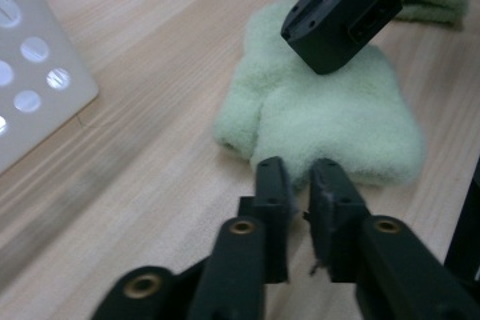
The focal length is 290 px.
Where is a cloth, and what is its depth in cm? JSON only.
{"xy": [299, 116], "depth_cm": 10.1}
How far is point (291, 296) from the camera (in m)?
0.104
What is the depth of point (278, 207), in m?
0.072
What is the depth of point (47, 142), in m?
0.134
